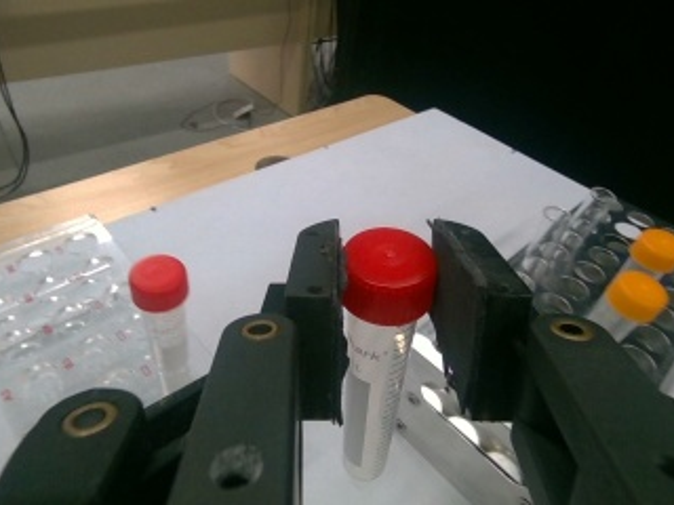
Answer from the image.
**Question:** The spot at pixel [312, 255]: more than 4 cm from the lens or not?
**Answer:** yes

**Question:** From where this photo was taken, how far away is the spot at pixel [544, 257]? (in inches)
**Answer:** The spot at pixel [544, 257] sits about 11.3 in away.

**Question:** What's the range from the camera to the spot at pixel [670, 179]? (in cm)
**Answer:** Roughly 81.8 cm from the viewpoint.

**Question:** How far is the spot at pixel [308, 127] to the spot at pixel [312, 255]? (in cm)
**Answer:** Straight line: 51.0 cm.

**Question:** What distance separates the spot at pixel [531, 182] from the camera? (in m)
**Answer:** Close to 0.503 m.

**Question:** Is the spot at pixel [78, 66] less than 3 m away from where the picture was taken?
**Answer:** yes

